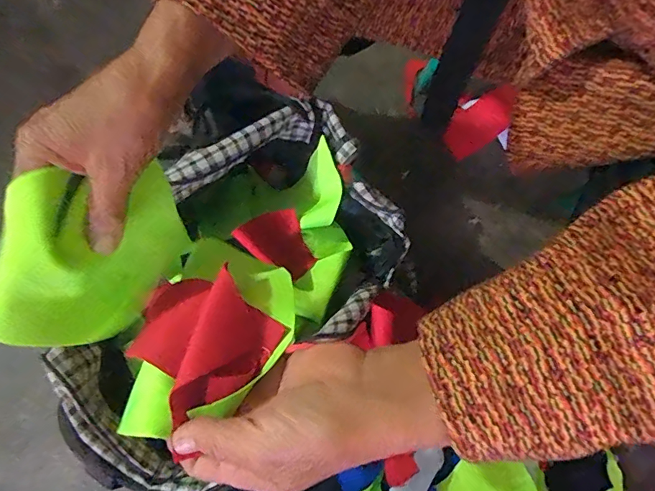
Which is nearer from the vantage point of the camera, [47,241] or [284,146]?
[47,241]

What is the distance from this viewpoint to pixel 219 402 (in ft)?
0.83

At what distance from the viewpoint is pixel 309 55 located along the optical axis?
1.032 ft

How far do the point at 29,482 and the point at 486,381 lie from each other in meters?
0.68

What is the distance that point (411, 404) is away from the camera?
221mm

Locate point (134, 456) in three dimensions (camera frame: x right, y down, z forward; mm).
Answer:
(-197, 215, 463)

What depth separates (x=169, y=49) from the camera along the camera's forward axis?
245mm

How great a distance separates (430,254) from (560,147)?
38.7 centimetres

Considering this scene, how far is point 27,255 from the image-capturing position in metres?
0.25

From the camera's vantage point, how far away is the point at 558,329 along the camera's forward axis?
21.4 cm

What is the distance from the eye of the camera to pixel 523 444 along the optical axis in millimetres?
216

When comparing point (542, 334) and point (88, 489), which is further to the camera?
point (88, 489)

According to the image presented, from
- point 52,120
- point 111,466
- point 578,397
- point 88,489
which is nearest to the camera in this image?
point 578,397

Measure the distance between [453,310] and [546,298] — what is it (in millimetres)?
45

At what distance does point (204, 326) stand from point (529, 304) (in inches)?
6.77

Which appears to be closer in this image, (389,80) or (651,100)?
(651,100)

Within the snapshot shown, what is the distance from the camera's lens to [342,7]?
317 millimetres

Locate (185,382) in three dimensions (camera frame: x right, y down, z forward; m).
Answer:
(-0.076, 0.074, 0.246)

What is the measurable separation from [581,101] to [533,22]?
0.07 meters

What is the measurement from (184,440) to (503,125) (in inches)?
27.22

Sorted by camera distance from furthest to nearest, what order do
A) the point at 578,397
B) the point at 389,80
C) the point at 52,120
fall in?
the point at 389,80 → the point at 52,120 → the point at 578,397

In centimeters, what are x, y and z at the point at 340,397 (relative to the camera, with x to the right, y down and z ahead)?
(0.6, 7.3, 22.4)

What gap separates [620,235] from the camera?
238 mm
